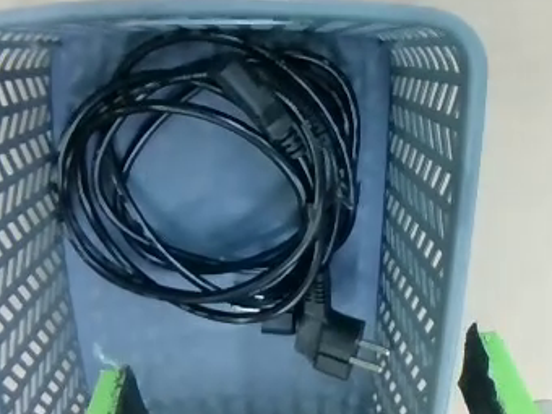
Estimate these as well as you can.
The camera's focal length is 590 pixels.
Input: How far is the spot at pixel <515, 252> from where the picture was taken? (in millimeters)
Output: Around 374 mm.
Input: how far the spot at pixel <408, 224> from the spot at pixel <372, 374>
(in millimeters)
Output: I get 136 mm.
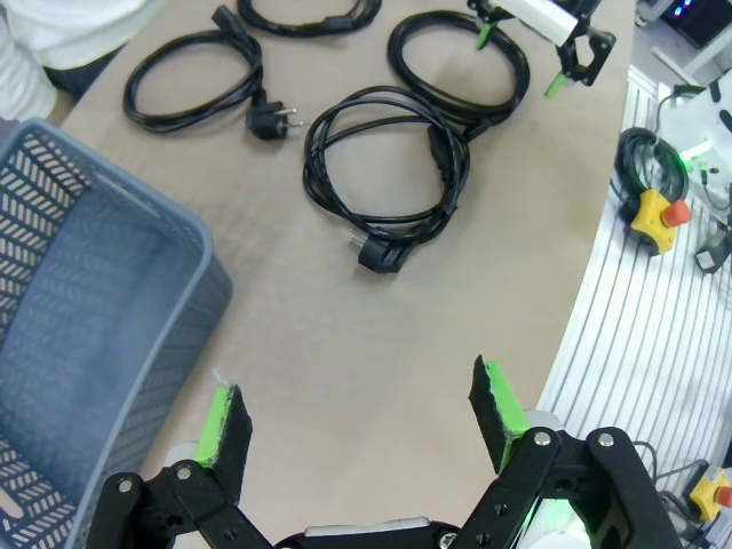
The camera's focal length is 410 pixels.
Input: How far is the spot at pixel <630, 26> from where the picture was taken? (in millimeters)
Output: Around 502 mm.
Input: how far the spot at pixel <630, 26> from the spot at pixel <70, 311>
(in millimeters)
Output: I get 883 mm.
